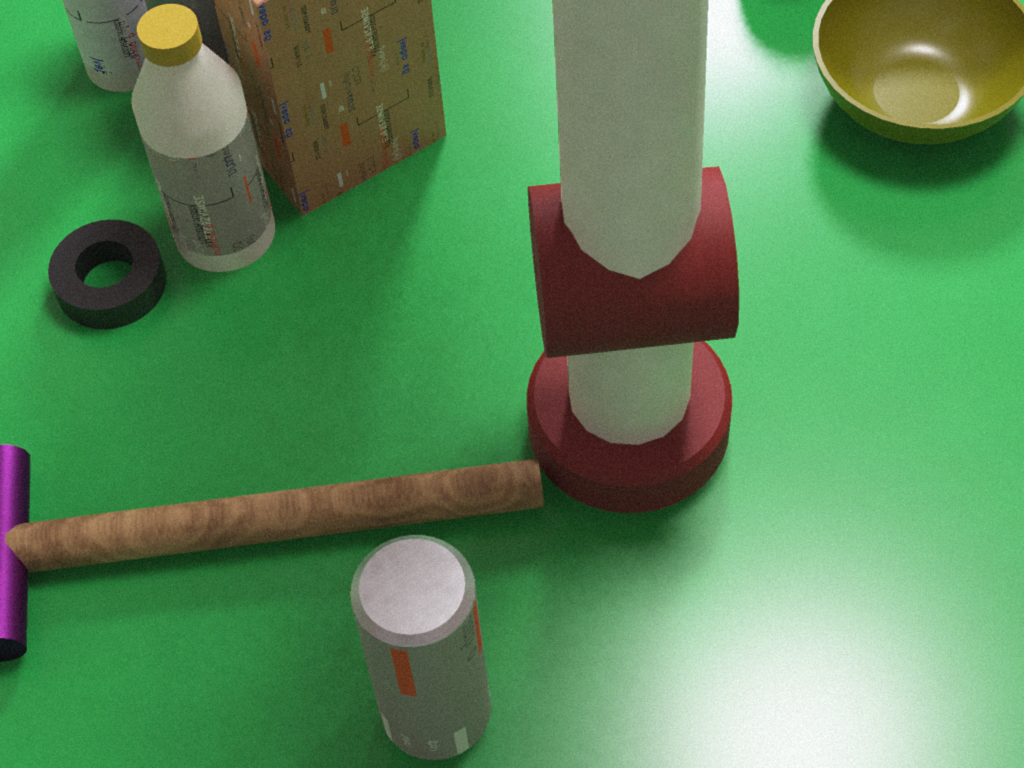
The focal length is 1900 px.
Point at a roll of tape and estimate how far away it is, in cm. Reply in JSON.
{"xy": [118, 296], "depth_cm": 103.5}
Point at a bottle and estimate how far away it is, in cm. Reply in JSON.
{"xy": [200, 144], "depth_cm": 97.3}
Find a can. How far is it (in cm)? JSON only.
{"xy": [423, 645], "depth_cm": 79.3}
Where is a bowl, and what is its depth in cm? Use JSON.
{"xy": [922, 64], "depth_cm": 111.9}
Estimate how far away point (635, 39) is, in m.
0.723
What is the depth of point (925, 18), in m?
1.122
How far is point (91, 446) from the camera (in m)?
1.006
